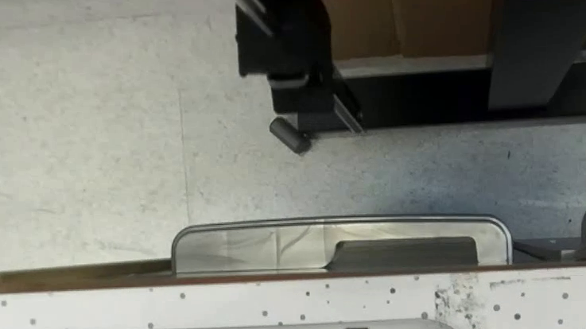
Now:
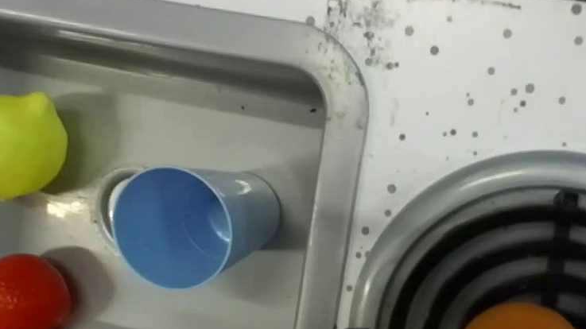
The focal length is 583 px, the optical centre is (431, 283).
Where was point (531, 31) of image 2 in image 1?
[581, 291]
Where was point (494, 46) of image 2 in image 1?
[558, 305]
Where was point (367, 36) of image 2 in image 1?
[467, 316]
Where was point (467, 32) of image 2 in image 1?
[537, 300]
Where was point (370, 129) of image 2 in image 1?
out of view
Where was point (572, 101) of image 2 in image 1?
out of view
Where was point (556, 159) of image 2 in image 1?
out of view
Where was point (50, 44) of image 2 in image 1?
out of view
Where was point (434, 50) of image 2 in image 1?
[517, 316]
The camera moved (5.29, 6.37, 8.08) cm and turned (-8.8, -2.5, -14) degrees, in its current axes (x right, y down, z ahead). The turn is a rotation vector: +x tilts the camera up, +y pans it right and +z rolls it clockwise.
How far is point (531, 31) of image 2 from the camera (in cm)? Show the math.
Match in image 1: (581, 291)
Lens distortion: small
With the camera's turn undone = (581, 291) rotated by (8.8, 2.5, 14) degrees = (614, 241)
Disparity in y = 241 − 31 = 210 px
Pixels from centre = 241 − 283 = -42 px
Depth = (focal length × move down − pixels from centre × move ahead) ÷ disparity = (583 × 6.37 − (-42) × 8.08) ÷ 210 = (3713.71 − (-339.36)) ÷ 210 = 4053.07 ÷ 210 = 19.3 cm
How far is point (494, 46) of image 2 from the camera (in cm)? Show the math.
Match in image 1: (558, 305)
Lens distortion: small
With the camera's turn undone = (558, 305) rotated by (8.8, 2.5, 14) degrees = (587, 250)
Disparity in y = 250 − 46 = 204 px
Pixels from centre = 250 − 283 = -33 px
Depth = (focal length × move down − pixels from centre × move ahead) ÷ disparity = (583 × 6.37 − (-33) × 8.08) ÷ 204 = (3713.71 − (-266.64)) ÷ 204 = 3980.35 ÷ 204 = 19.5 cm
